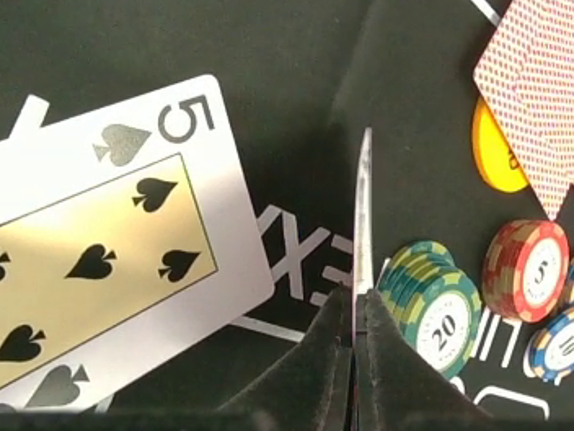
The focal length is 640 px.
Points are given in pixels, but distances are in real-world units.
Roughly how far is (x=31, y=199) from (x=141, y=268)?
3.0 cm

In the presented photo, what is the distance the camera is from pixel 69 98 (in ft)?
0.458

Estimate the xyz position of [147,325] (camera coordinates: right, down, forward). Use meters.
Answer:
(-0.033, 0.027, 0.159)

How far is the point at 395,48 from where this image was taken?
0.194 meters

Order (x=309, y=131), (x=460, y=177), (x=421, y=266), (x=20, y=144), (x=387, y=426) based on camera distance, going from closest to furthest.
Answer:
(x=387, y=426)
(x=20, y=144)
(x=309, y=131)
(x=421, y=266)
(x=460, y=177)

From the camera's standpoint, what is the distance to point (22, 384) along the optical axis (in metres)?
0.144

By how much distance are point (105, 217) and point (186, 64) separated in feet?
0.132

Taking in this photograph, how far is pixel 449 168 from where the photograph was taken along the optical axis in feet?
0.721

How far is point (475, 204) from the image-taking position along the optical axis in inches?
9.16

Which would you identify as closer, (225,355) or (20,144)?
(20,144)

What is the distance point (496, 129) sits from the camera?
227mm

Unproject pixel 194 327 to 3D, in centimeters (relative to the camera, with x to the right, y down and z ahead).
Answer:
(-2.3, 2.9, 16.7)

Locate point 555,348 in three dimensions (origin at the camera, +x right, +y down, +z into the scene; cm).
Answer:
(12.0, 6.0, 27.5)

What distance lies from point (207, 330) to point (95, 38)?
76mm

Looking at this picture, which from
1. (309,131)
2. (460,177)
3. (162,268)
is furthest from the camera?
(460,177)

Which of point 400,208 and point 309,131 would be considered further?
point 400,208

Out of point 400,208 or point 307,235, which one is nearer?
point 307,235

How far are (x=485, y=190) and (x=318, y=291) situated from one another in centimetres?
8.4

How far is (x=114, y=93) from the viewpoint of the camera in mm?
145

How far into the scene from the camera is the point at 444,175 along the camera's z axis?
0.219 metres

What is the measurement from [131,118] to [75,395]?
0.064 metres

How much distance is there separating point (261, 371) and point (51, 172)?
0.266 feet

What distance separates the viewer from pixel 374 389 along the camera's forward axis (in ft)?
0.284
